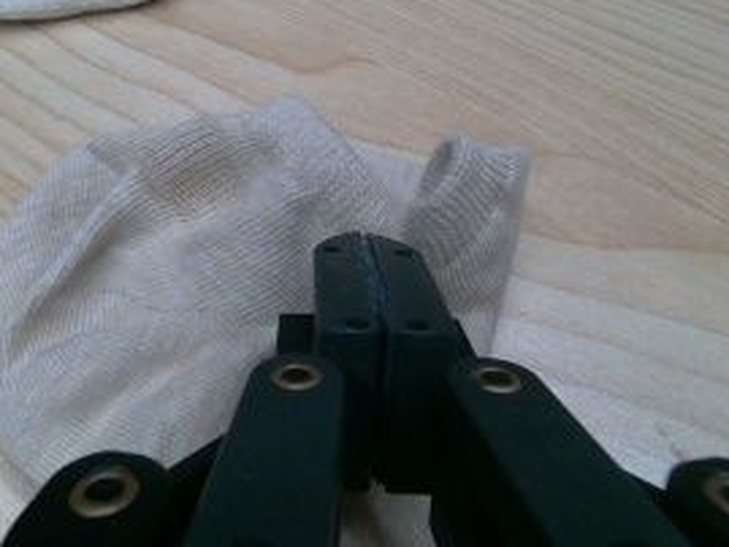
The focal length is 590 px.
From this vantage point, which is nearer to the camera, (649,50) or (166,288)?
(166,288)

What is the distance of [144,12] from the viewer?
149mm

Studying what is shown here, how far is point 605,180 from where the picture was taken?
137 mm

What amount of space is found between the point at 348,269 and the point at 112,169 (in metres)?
0.049

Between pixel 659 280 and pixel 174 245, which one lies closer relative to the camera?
pixel 174 245

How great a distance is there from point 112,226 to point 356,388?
0.049 m

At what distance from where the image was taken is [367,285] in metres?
0.086

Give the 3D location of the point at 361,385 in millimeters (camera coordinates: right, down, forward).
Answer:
(-1, 15, 79)

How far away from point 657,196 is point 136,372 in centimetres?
11.5

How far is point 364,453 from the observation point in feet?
0.265

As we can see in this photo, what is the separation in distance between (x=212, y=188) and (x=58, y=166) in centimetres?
3.8

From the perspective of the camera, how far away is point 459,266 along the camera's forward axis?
0.099 meters

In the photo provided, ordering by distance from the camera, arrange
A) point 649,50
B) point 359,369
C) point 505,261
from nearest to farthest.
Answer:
point 359,369
point 505,261
point 649,50

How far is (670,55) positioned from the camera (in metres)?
0.158

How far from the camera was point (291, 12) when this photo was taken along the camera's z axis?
0.501ft

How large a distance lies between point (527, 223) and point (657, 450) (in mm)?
48

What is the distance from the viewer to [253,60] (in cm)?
14.4

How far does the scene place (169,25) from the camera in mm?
147

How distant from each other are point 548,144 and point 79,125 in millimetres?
109

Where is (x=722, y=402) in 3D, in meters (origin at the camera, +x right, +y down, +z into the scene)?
(0.066, 0.024, 0.115)

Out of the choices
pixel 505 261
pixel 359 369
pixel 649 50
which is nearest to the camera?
pixel 359 369

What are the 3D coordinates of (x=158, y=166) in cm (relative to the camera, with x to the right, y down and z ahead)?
(-3.5, -1.8, 9.8)

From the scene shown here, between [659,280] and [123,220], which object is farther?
[659,280]
